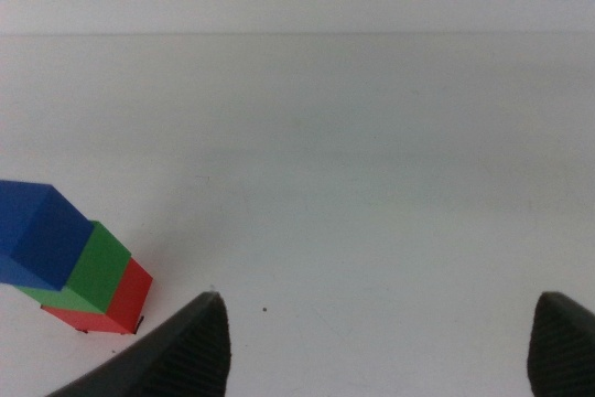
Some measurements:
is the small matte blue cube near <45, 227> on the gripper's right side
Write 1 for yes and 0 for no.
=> 0
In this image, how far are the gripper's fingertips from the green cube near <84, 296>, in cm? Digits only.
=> 29.8
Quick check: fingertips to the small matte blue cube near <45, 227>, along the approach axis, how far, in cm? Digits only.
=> 18.3
